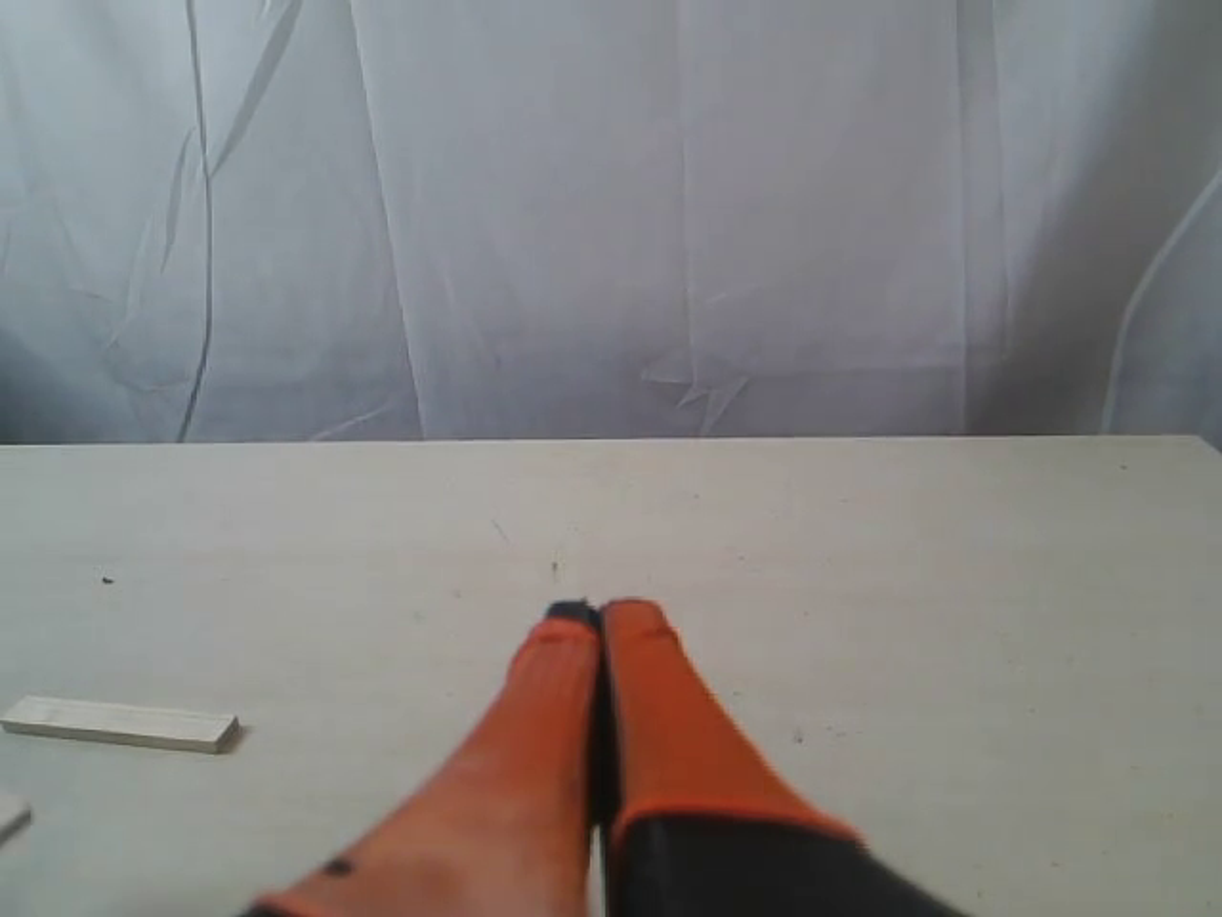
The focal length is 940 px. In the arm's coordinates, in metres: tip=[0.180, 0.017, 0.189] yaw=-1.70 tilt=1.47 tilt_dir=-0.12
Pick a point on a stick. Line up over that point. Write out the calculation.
Stick: at (121, 723)
Going straight down, the gripper lands: below the picture
Offset right in the picture ≈ -0.239 m
Offset up in the picture ≈ 0.243 m
Picture right, in the arm's axes = (cos(yaw), sin(yaw)) = (cos(-1.70), sin(-1.70)) = (-0.129, -0.992)
Picture up, in the arm's axes = (-sin(yaw), cos(yaw)) = (0.992, -0.129)
Move = offset right × picture right + offset up × picture up = -0.239 × (-0.129, -0.992) + 0.243 × (0.992, -0.129) = (0.272, 0.206) m
Target = tip + move = (0.180, 0.017) + (0.272, 0.206) = (0.452, 0.223) m
Distance to move = √(0.272² + 0.206²) = 0.341 m
Lined up before the move (within 0.02 m)? 0.341 ≥ 0.02, so no
